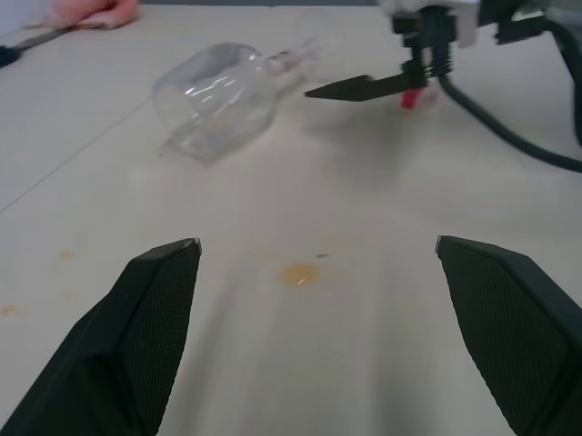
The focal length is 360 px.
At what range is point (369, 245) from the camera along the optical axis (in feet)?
0.67

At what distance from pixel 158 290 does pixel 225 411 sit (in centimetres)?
9.3

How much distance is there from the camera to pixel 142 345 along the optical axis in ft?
0.21

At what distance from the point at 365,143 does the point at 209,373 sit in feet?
0.65

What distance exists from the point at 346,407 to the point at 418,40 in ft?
0.67

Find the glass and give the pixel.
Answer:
(218, 101)

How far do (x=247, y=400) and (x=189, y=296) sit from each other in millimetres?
76

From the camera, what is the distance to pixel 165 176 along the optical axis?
27.0 cm

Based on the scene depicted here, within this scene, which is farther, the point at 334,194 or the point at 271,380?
the point at 334,194

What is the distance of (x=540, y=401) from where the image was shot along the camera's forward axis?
6.2 cm

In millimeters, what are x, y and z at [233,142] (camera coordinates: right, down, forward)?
(-48, -65, 296)

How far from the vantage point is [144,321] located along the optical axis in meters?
0.07

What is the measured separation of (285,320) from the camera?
0.17m

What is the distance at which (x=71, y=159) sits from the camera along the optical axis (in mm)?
300

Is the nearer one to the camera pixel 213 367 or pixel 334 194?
pixel 213 367

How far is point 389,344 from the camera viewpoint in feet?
0.52

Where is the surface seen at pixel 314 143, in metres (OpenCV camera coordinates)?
(0.018, -0.061, 0.285)

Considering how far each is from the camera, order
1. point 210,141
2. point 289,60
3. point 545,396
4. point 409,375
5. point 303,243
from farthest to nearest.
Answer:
point 289,60 > point 210,141 > point 303,243 > point 409,375 > point 545,396
